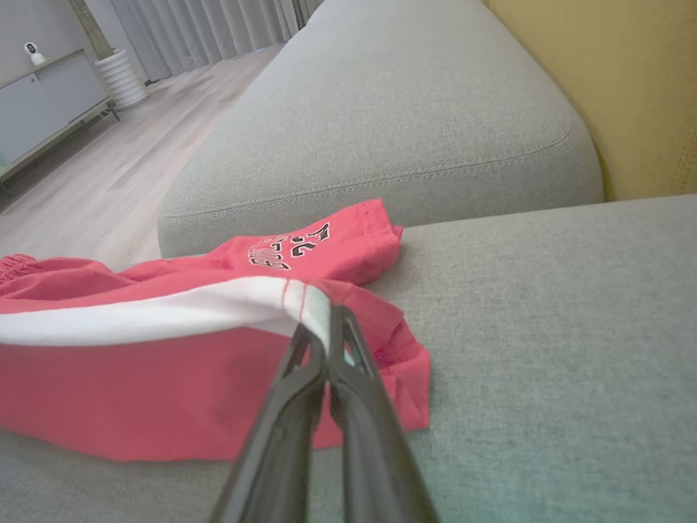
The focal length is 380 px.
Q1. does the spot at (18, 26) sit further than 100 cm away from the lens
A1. yes

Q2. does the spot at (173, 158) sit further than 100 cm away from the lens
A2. yes

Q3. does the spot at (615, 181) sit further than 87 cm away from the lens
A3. no

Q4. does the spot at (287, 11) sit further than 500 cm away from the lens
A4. no

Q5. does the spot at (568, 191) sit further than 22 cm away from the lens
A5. yes

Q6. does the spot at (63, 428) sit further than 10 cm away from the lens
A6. yes

